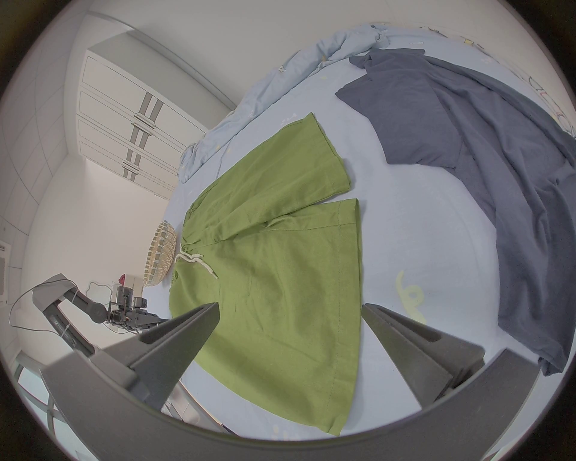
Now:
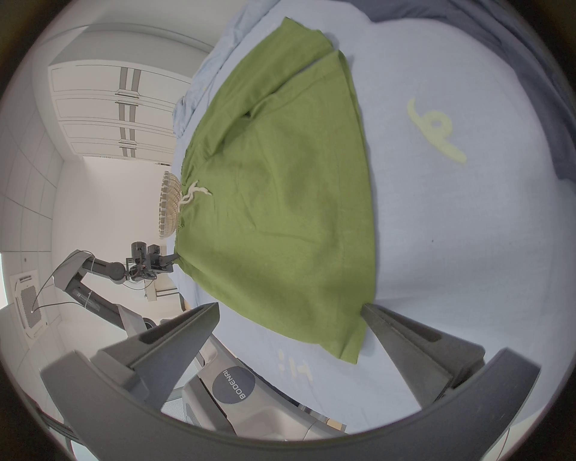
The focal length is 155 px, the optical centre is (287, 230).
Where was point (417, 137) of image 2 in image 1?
[398, 301]
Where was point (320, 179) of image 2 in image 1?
[325, 317]
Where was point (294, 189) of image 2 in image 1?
[303, 317]
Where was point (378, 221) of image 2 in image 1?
[361, 353]
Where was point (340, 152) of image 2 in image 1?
[342, 301]
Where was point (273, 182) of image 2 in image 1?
[284, 302]
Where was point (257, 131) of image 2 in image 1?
[272, 244]
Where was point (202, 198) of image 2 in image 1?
[205, 273]
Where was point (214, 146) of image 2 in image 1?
[227, 236]
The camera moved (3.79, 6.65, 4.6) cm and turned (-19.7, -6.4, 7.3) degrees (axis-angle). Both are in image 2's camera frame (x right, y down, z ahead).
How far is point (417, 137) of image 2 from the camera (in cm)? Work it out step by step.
In image 1: (398, 301)
Lens distortion: too large to triangulate
Estimated depth ~ 6.8 cm
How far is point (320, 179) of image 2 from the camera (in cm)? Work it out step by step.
In image 1: (325, 317)
Lens distortion: too large to triangulate
Estimated depth ~ 11.1 cm
